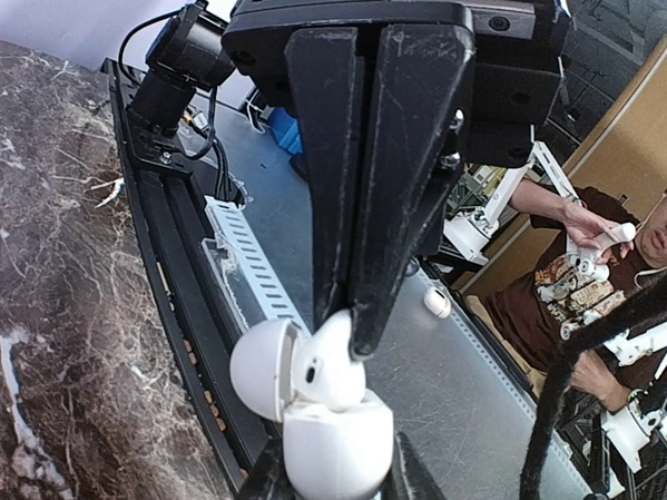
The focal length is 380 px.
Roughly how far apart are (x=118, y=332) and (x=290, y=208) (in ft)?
1.02

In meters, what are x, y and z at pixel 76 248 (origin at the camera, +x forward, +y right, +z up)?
(0.209, -0.166, 0.001)

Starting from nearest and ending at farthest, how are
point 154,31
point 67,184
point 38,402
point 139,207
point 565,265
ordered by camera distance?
point 38,402 → point 67,184 → point 139,207 → point 154,31 → point 565,265

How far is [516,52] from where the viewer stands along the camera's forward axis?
3.48 inches

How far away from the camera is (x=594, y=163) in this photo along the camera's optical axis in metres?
2.02

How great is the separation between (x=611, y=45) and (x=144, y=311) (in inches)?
180.06

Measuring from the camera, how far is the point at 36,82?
11.80 inches

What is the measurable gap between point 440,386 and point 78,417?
33.9cm

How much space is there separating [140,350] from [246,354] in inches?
5.91

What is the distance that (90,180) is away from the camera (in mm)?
265

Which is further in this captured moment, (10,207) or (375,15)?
(10,207)

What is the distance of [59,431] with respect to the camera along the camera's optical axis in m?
0.13

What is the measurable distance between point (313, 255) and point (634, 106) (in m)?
2.84

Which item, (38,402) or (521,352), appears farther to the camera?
(521,352)

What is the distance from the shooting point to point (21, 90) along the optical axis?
27.3 centimetres

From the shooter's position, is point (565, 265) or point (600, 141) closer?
point (565, 265)

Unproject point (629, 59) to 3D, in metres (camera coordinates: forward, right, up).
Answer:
(2.777, 3.071, 1.963)

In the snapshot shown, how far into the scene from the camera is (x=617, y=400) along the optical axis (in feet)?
2.12

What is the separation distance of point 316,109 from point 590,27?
4601 millimetres

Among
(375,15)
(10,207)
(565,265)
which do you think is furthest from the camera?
(565,265)

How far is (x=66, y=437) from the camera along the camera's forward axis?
12.7 cm

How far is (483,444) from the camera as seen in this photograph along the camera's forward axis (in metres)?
0.34

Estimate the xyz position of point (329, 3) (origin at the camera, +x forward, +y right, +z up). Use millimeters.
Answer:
(85, -1, 64)
